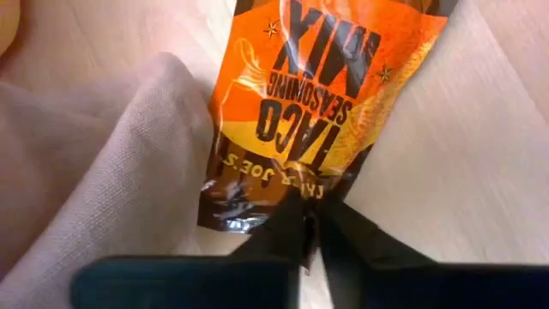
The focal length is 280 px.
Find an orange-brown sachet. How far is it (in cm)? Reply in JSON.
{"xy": [334, 102], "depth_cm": 9.6}
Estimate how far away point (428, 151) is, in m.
0.103
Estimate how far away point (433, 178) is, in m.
0.103
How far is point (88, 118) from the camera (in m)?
0.109
